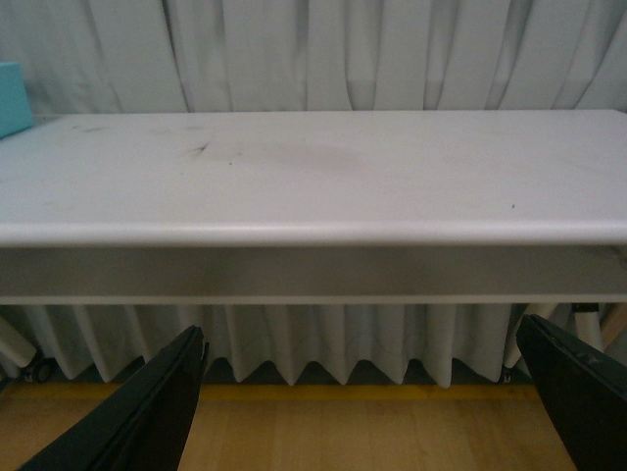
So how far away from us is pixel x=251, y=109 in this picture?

Its depth is about 68.0 cm.

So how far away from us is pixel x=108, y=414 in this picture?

Its depth is about 7.1 cm.

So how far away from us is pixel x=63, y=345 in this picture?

Its depth is about 91.2 cm.

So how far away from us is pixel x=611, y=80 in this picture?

Its depth is about 64.5 cm.

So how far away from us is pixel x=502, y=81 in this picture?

Its depth is about 66.5 cm.

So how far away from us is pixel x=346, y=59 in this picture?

Its depth is about 63.2 cm.

